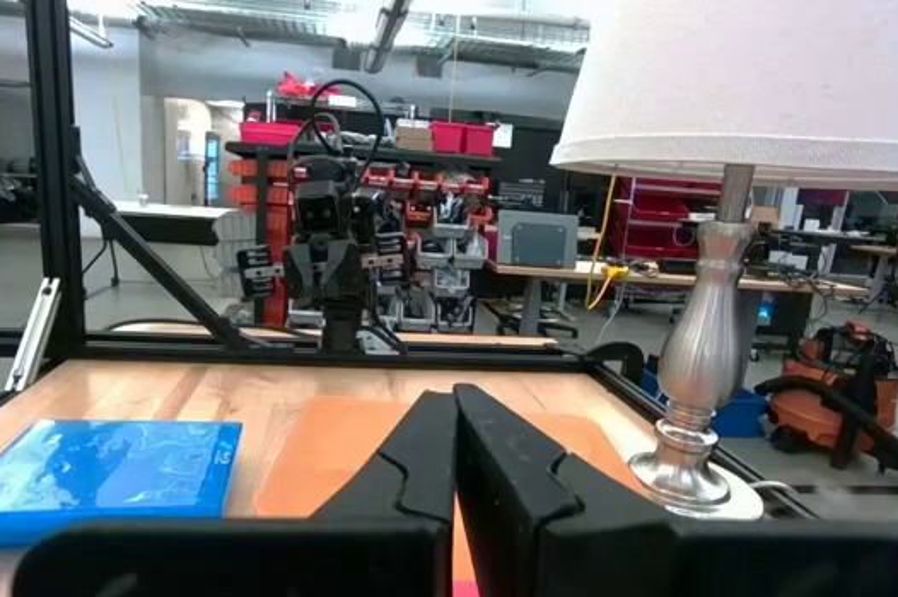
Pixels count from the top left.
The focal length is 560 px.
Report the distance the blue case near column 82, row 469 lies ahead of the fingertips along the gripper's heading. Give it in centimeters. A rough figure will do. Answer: approx. 24cm
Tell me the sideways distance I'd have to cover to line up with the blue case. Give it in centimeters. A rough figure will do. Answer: left by 24cm
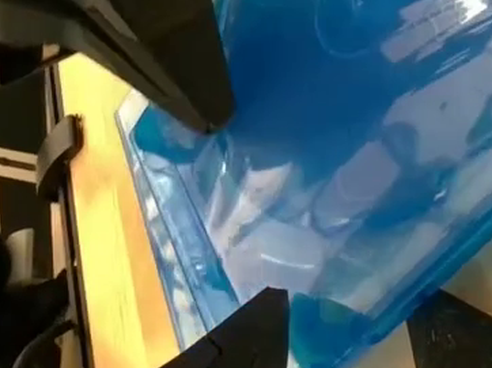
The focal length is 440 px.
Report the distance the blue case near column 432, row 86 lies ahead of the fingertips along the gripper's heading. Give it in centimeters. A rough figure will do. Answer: approx. 3cm
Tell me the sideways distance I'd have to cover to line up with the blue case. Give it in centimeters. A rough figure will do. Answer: right by 2cm
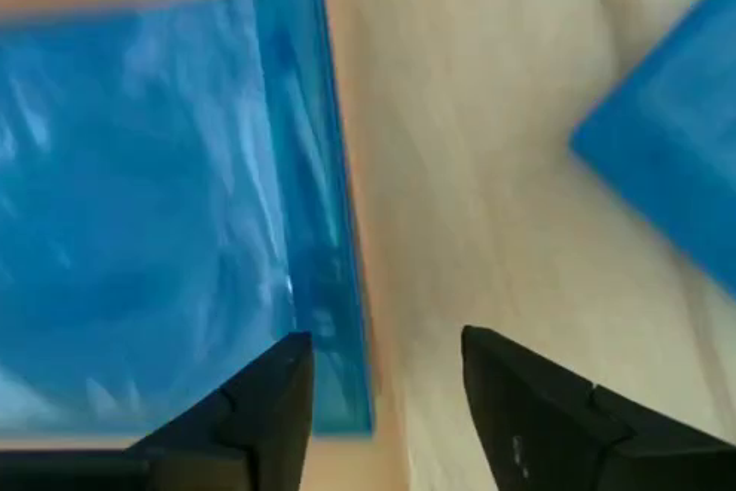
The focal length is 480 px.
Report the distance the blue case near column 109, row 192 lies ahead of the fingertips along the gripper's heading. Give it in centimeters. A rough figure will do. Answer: approx. 7cm
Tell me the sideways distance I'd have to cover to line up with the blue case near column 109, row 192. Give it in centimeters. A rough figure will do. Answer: left by 9cm
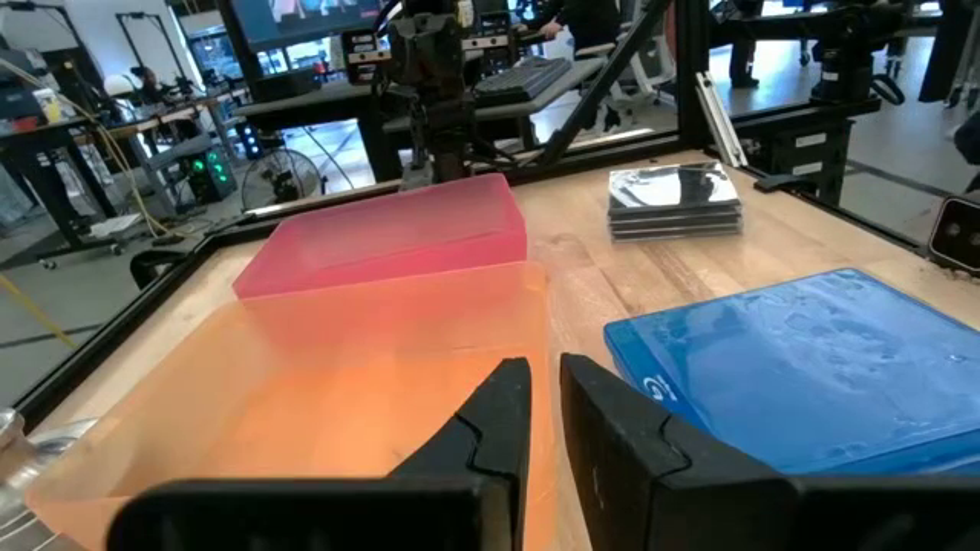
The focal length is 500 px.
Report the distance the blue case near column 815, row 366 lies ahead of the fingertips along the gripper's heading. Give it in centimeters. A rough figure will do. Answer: approx. 12cm
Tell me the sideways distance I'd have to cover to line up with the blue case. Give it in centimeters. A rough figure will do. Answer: right by 15cm
